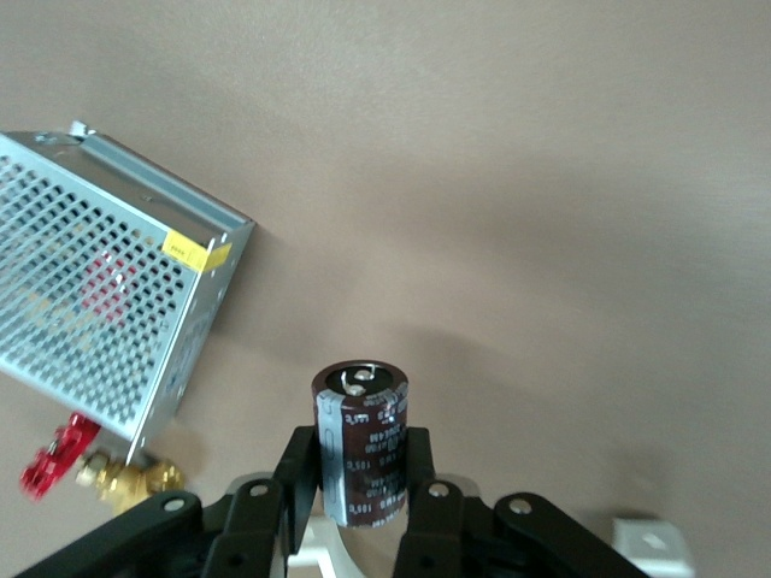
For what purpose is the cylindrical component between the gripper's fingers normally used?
Storing electrical charge
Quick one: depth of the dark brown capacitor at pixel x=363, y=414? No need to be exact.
14 cm
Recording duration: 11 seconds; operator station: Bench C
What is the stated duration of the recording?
11 seconds
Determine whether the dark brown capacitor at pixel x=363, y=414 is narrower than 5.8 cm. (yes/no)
yes
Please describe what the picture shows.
A black gripper holds a dark brown cylindrical capacitor above a plain beige surface, with a perforated metal enclosure and a brass fitting with a red handle to the left.
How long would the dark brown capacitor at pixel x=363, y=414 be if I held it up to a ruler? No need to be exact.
5 cm
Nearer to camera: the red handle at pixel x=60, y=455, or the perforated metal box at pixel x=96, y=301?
the perforated metal box
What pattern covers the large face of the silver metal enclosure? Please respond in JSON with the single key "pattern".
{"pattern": "rows of small perforated holes"}
